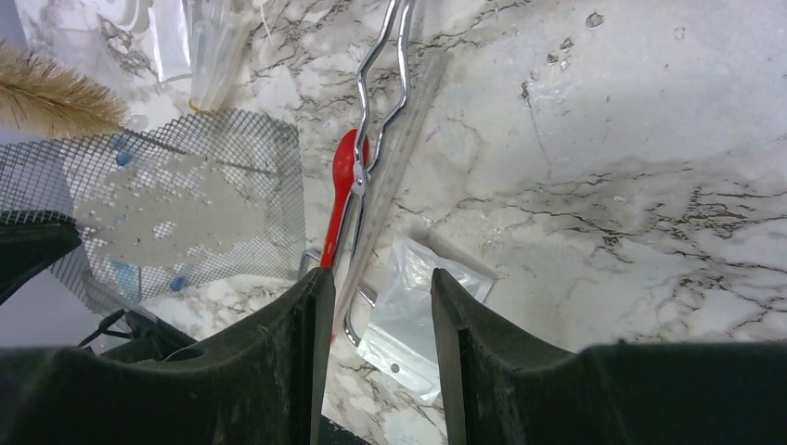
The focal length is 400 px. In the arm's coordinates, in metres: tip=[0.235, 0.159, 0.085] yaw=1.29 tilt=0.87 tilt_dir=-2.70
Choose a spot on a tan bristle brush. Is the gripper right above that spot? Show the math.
Tan bristle brush: at (58, 104)
Going straight down, the gripper lands at: (474, 231)
Offset right in the picture ~ -0.083 m
Offset up in the picture ~ 0.063 m
Picture right, in the arm's axes = (cos(yaw), sin(yaw)) = (cos(1.29), sin(1.29)) = (0.277, 0.961)
Picture up, in the arm's axes = (-sin(yaw), cos(yaw)) = (-0.961, 0.277)
Move = offset right * picture right + offset up * picture up = -0.083 * (0.277, 0.961) + 0.063 * (-0.961, 0.277) = (-0.084, -0.062) m
Target = tip + move = (0.235, 0.159) + (-0.084, -0.062) = (0.151, 0.097) m
Length of the move = sqrt((-0.084)**2 + (-0.062)**2) = 0.104 m
Lined up (within 0.02 m)? 0.104 >= 0.02, so no
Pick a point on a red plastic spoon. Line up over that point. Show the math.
Red plastic spoon: at (345, 152)
Going straight down, the gripper lands at: (474, 231)
Offset right in the picture ~ -0.075 m
Offset up in the picture ~ 0.038 m
Picture right, in the arm's axes = (cos(yaw), sin(yaw)) = (cos(1.29), sin(1.29)) = (0.277, 0.961)
Picture up, in the arm's axes = (-sin(yaw), cos(yaw)) = (-0.961, 0.277)
Move = offset right * picture right + offset up * picture up = -0.075 * (0.277, 0.961) + 0.038 * (-0.961, 0.277) = (-0.057, -0.062) m
Target = tip + move = (0.235, 0.159) + (-0.057, -0.062) = (0.178, 0.097) m
Length of the move = sqrt((-0.057)**2 + (-0.062)**2) = 0.084 m
Lined up already (within 0.02 m)? 0.084 >= 0.02, so no
